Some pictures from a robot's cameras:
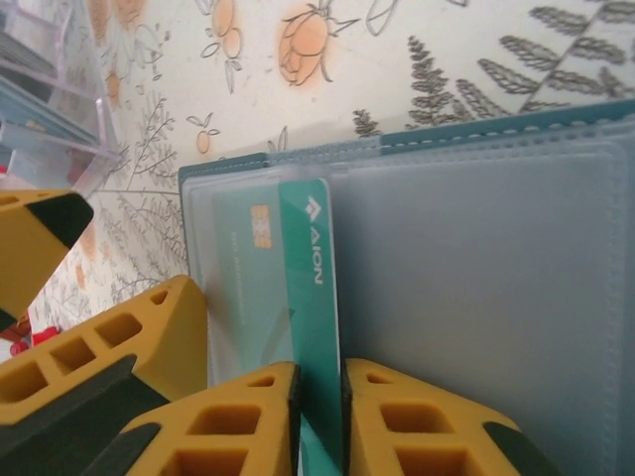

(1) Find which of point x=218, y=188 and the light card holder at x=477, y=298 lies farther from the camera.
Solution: Point x=218, y=188.
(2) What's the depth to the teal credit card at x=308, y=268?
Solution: 8.5 centimetres.
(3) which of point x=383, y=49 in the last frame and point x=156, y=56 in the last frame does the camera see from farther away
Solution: Point x=156, y=56 in the last frame.
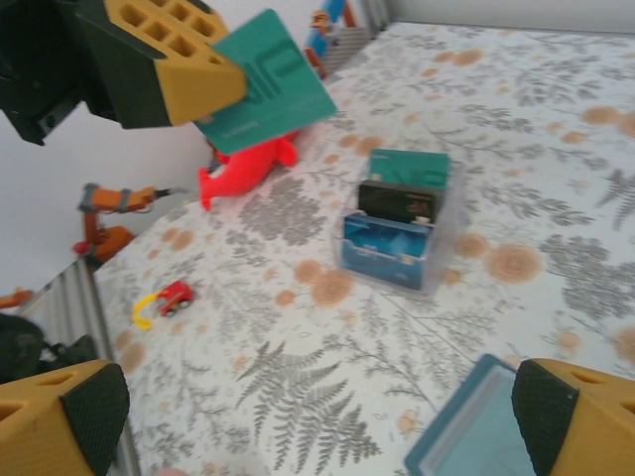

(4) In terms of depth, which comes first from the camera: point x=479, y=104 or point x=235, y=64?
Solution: Point x=235, y=64.
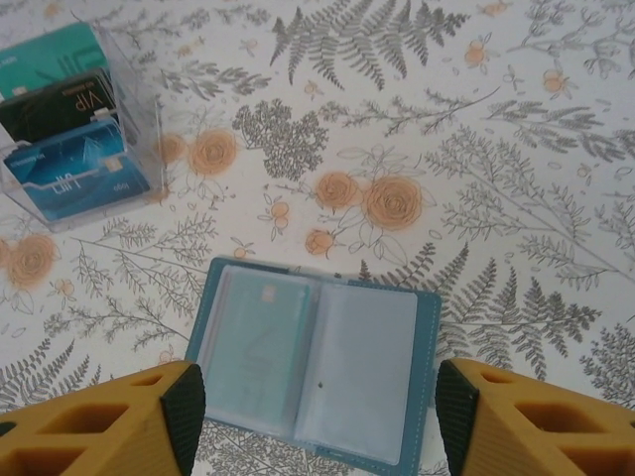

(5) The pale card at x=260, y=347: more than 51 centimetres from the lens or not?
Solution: No.
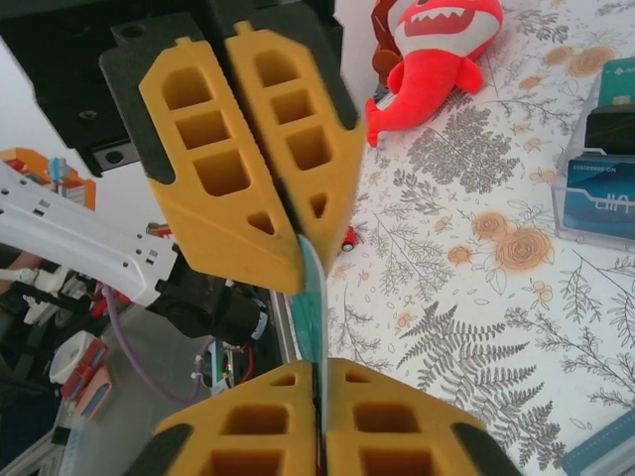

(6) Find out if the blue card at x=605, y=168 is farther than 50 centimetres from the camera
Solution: No.
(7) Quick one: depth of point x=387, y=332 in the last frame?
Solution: 37.9 centimetres.
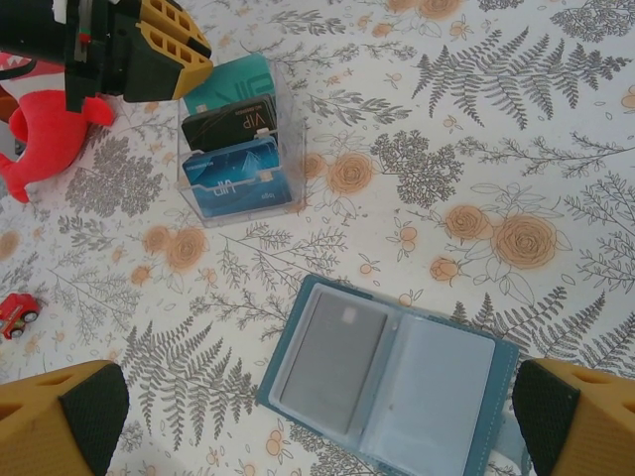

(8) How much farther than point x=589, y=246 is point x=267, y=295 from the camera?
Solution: 7.3 centimetres.
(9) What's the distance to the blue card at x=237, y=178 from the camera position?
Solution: 34.1 centimetres.
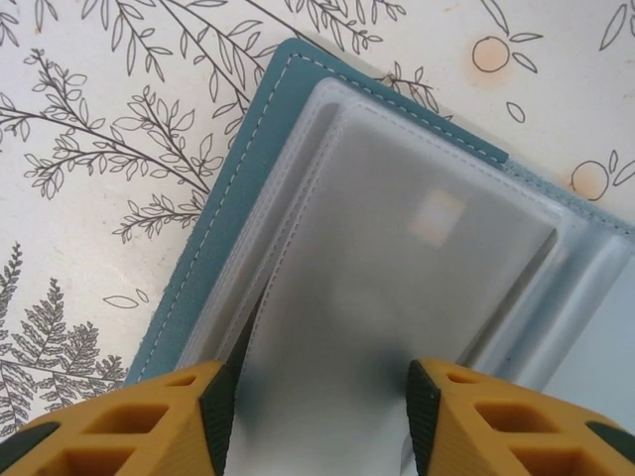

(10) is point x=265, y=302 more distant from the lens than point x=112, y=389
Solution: No.
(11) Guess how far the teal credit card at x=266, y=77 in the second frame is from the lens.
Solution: 18.2 centimetres.
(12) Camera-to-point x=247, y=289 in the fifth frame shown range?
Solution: 33.6 centimetres.
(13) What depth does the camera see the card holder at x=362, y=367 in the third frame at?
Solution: 23.0 centimetres.
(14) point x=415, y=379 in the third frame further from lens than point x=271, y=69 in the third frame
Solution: No.
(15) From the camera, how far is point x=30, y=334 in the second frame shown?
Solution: 40.0 centimetres.
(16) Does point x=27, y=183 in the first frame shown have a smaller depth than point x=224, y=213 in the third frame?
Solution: Yes.
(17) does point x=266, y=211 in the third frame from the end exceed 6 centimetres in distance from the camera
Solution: Yes.
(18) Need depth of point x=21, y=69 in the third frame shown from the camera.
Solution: 28.9 centimetres.
